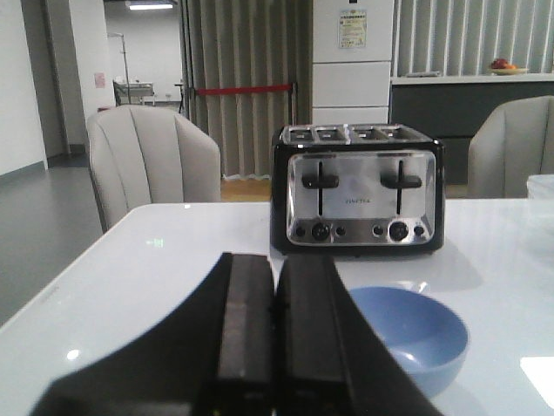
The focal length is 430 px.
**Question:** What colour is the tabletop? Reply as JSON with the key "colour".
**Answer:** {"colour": "white"}

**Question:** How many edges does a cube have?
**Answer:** A cube has 12 edges.

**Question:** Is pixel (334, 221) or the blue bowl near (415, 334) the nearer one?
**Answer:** blue bowl near (415, 334)

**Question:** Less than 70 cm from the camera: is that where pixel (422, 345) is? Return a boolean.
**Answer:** True

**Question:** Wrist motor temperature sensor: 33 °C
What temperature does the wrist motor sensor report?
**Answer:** The wrist motor sensor reports 33 °C.

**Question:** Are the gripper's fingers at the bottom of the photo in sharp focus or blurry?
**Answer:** Dark and blurry.

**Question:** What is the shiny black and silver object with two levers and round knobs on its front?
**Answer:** It is a toaster.

